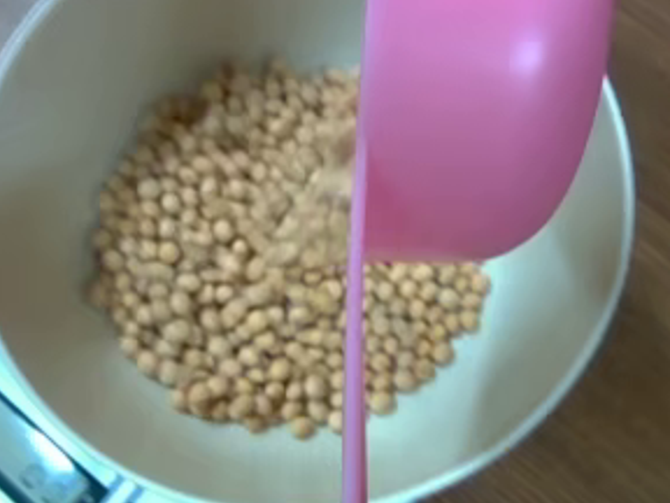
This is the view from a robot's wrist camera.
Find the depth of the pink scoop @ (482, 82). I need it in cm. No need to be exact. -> 11 centimetres
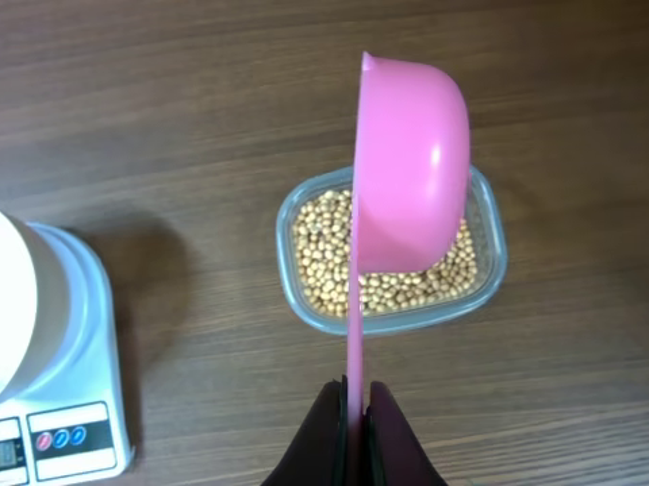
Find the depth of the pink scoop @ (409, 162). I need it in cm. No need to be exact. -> 11 centimetres
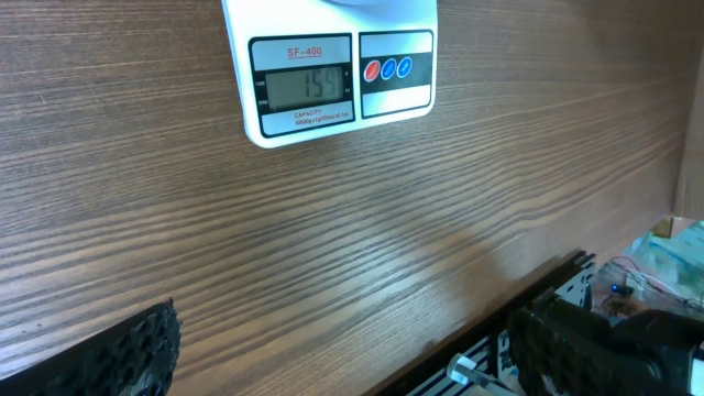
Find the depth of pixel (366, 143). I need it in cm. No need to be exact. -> 27 centimetres
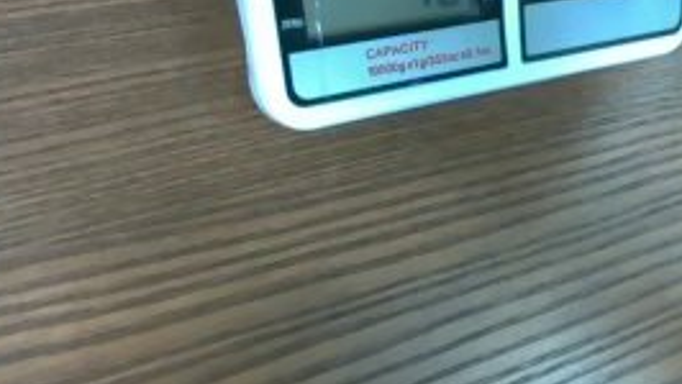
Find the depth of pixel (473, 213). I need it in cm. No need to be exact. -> 26 centimetres
